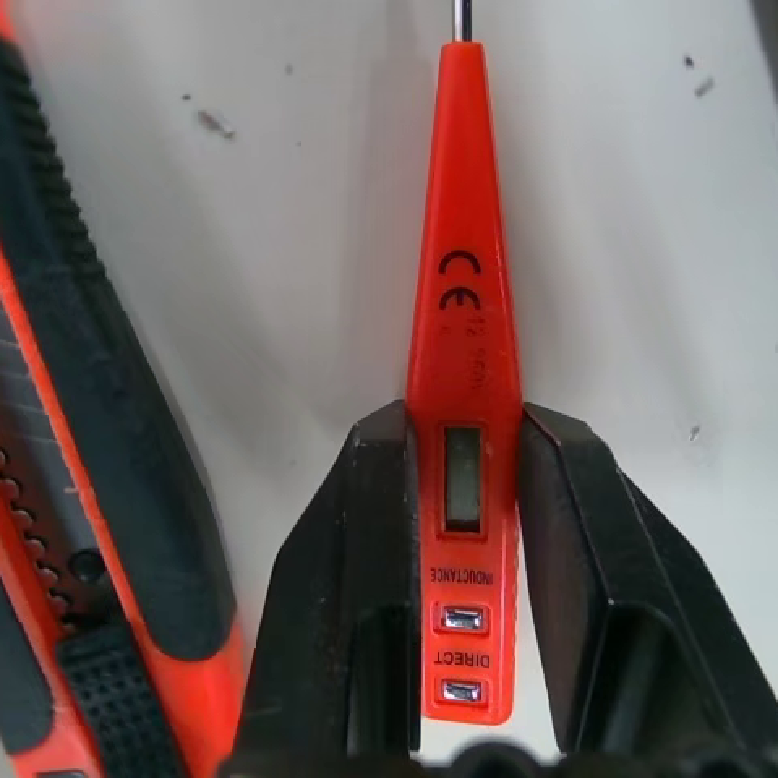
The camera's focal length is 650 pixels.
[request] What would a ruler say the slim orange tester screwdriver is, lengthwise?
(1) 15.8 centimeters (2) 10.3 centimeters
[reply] 2
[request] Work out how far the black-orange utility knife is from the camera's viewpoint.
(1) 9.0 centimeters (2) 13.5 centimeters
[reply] 1
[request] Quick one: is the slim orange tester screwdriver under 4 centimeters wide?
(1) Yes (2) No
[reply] 1
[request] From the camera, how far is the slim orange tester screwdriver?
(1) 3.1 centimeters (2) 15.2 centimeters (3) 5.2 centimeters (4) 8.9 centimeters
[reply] 4
